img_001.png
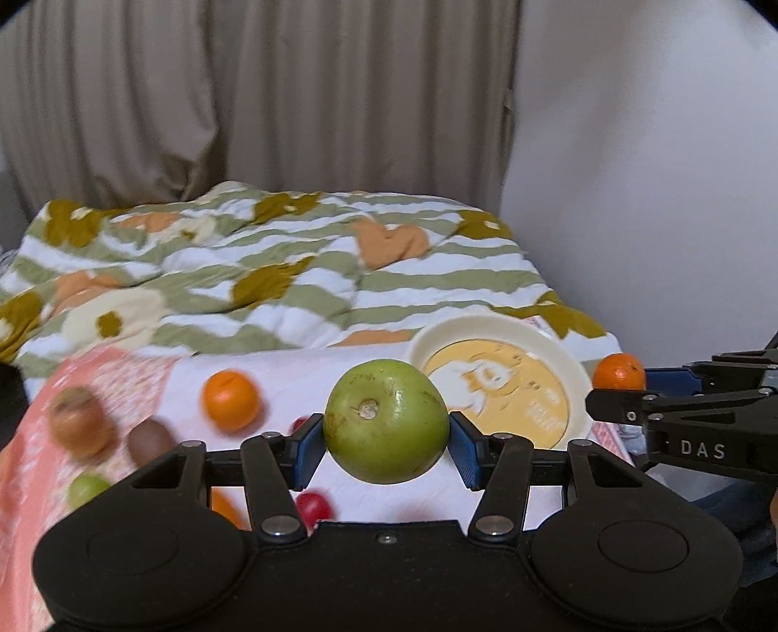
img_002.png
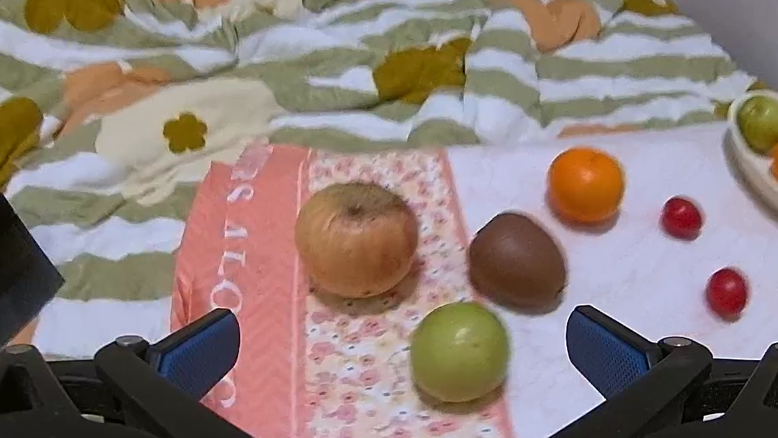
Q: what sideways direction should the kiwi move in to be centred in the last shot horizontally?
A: left
